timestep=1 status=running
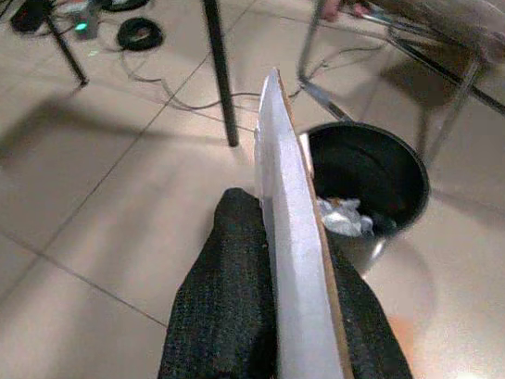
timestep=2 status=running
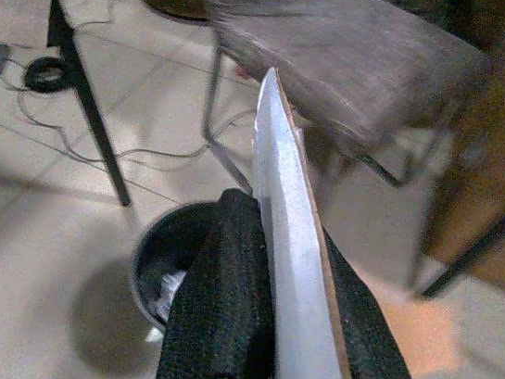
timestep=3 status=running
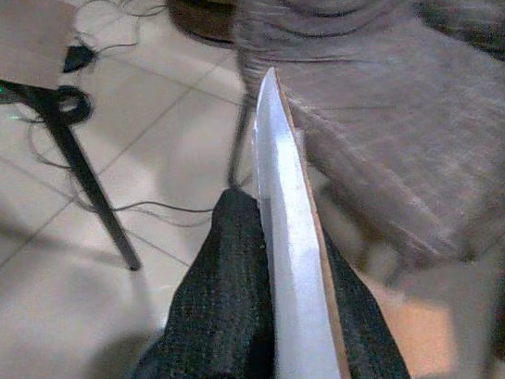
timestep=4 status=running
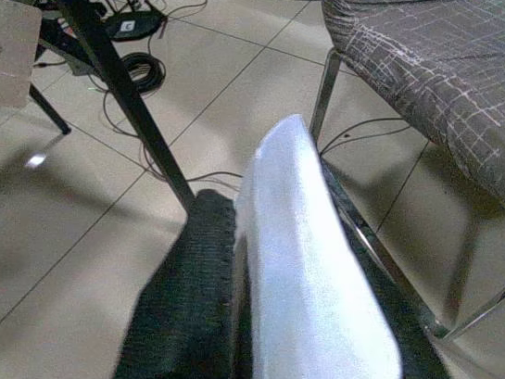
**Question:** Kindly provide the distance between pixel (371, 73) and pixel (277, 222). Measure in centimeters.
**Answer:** about 45.5 cm

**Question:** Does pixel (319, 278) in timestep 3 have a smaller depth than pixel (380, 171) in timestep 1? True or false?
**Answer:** true

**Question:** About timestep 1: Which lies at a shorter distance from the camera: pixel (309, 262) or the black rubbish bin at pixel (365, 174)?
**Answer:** pixel (309, 262)

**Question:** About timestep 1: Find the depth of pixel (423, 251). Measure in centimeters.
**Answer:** about 82.2 cm

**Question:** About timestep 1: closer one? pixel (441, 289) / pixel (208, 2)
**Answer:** pixel (208, 2)

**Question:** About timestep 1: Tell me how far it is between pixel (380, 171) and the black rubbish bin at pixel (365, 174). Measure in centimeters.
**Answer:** about 3.5 cm

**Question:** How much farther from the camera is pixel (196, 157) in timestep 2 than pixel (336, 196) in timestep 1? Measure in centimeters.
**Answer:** 21.1 cm

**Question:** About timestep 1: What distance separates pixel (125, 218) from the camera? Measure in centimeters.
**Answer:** about 89.9 cm

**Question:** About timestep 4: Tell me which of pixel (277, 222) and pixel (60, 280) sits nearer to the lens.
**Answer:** pixel (277, 222)

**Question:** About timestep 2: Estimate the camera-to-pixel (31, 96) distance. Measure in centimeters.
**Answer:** about 115.3 cm

